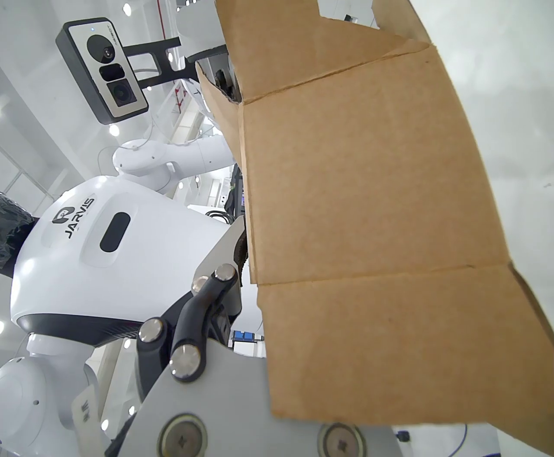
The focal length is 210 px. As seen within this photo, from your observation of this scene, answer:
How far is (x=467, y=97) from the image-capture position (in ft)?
0.806

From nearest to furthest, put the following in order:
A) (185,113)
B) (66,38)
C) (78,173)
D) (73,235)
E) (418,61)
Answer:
1. (418,61)
2. (66,38)
3. (73,235)
4. (78,173)
5. (185,113)

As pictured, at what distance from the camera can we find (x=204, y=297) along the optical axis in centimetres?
7.4

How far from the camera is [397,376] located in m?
0.049

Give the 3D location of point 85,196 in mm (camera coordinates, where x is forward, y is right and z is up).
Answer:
(326, -293, 42)

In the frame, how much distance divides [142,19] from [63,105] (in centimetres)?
287.5

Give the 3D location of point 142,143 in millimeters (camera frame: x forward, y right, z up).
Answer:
(480, -294, 183)

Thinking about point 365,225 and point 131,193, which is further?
point 131,193

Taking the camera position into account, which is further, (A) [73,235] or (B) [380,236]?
(A) [73,235]

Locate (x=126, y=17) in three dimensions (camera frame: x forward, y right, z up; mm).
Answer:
(3719, -2768, 4025)

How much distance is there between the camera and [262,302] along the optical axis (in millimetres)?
63

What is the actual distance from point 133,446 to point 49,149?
4408mm

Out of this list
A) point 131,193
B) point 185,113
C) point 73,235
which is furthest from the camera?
point 185,113

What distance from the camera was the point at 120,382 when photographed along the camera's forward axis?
371.3 cm

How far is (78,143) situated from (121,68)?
4461 millimetres

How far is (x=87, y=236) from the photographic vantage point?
0.953 feet

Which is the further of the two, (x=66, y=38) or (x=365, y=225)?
(x=66, y=38)

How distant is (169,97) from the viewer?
5436 millimetres

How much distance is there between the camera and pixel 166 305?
0.327 metres

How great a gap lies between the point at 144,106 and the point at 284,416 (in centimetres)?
21.4

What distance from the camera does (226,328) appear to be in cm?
8.3

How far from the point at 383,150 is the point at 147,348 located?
3.72 inches

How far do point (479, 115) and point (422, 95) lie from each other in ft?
0.953
